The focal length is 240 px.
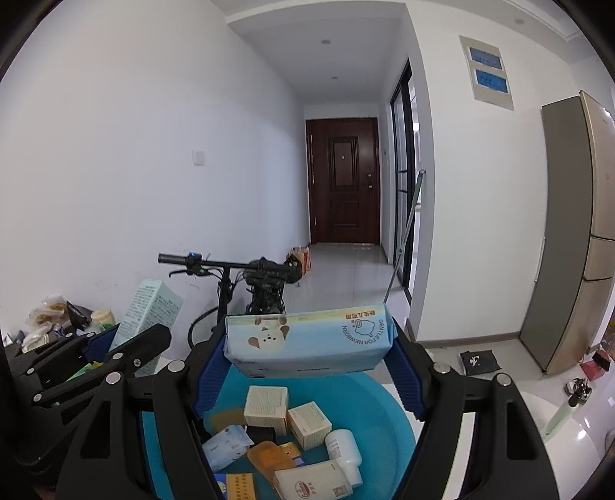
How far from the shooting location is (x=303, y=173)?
3576mm

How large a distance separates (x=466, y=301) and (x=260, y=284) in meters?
1.311

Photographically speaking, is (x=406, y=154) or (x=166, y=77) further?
(x=406, y=154)

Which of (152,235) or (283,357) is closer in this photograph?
(283,357)

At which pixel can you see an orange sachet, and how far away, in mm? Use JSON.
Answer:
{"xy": [269, 458], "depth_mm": 210}

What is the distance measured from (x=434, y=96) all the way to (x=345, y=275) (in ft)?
7.213

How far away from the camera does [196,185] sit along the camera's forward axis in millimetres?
1126

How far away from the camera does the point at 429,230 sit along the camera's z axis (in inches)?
50.16

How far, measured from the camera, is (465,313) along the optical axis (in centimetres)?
130.8

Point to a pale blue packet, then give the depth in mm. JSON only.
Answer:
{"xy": [227, 448], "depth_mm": 216}

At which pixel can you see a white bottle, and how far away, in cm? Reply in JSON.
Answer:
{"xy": [344, 452], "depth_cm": 21.5}

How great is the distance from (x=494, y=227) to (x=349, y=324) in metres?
1.525

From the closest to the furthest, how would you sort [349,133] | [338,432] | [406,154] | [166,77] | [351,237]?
[338,432], [166,77], [406,154], [349,133], [351,237]

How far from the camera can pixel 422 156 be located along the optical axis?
1275mm

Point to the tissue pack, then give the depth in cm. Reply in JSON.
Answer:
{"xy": [309, 340], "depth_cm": 9.3}

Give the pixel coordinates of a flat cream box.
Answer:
[313,483]

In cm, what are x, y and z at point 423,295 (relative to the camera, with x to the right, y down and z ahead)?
(74.6, 24.2, 136.7)

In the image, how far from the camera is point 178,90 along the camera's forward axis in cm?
82.5

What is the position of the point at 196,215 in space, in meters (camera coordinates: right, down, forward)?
(-0.585, -0.223, 1.153)

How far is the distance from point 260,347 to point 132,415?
0.063 m

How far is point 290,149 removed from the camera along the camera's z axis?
9.139 ft

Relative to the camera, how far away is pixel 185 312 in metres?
1.065
